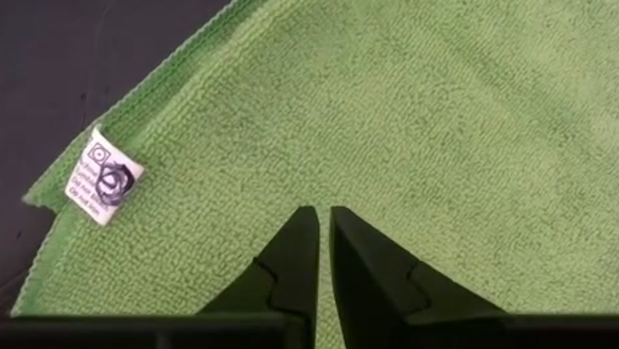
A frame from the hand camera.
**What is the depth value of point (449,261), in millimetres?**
154

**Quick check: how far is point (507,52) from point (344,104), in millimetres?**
67

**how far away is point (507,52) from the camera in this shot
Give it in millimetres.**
160

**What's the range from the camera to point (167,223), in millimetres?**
130

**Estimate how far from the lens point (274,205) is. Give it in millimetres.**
138

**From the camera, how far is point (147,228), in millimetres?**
129

